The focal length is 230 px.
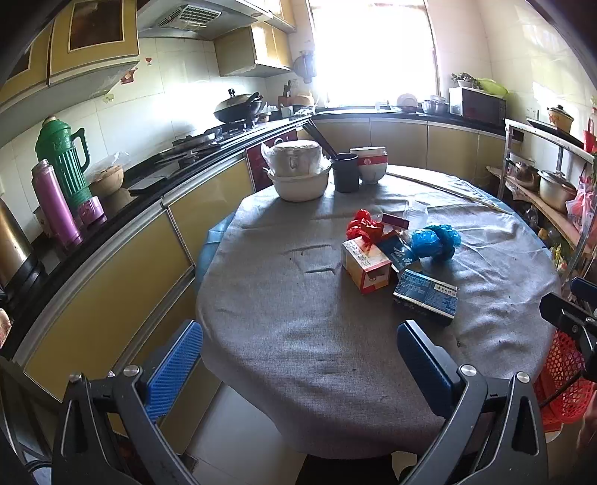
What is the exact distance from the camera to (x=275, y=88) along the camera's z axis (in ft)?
5.91

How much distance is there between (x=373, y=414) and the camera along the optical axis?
196 millimetres

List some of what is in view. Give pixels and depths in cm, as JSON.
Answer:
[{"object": "round table", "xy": [299, 335], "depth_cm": 29.8}]

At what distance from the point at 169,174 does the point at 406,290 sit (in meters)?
0.61

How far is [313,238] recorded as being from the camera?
0.48m

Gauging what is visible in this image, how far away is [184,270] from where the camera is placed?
1.944 feet

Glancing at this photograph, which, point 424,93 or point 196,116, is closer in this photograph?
point 196,116

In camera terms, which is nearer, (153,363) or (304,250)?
(153,363)

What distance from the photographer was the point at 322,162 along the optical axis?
1.985 ft

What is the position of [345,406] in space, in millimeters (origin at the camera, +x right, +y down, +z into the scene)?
(52, 165, 210)

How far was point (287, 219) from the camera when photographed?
554 mm

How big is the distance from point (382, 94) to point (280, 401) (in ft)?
7.73

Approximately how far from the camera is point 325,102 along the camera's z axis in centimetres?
184.0

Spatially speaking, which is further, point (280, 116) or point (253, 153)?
point (280, 116)

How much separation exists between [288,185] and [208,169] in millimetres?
274

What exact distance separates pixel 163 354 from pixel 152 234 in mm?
511

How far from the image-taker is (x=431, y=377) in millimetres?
68

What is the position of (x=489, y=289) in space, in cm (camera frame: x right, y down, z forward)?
(32.4, 5.6, 28.6)
